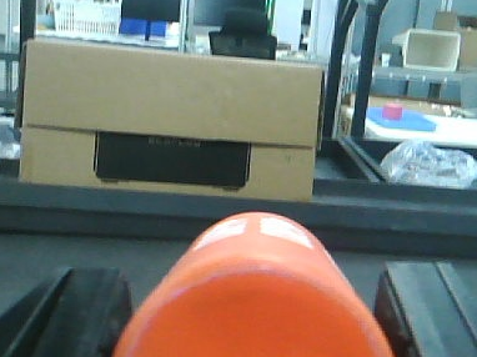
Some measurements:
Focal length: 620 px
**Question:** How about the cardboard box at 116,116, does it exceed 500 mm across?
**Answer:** no

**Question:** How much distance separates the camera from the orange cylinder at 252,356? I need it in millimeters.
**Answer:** 87 mm

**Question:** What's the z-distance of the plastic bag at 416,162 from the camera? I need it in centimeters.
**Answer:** 142.7 cm

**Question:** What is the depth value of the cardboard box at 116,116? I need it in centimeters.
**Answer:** 93.2 cm

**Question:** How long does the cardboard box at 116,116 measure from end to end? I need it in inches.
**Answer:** 17.6 in

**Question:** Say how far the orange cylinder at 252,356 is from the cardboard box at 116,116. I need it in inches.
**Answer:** 34.2 in

